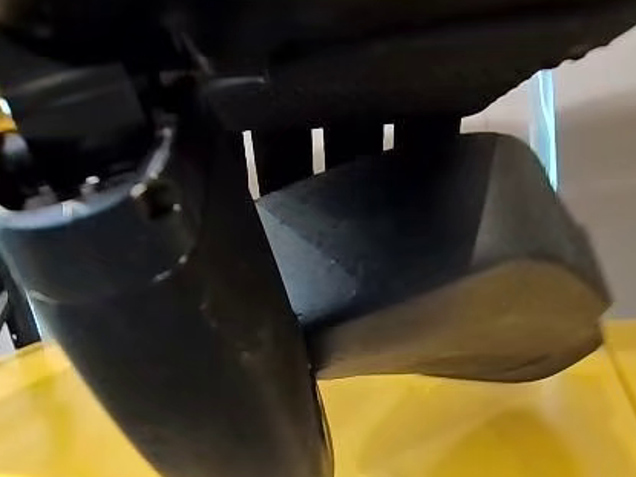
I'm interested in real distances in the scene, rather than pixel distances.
The distance from point <409, 83> to point <501, 171> is 3.6 cm.
From the lens, point <466, 298> is about 7.7 cm away.
In camera coordinates, point <275, 301> has a depth of 7.1 cm.
Looking through the camera, point <501, 171> is about 8.9 cm away.
Looking through the camera, point <186, 220> is about 5.8 cm away.
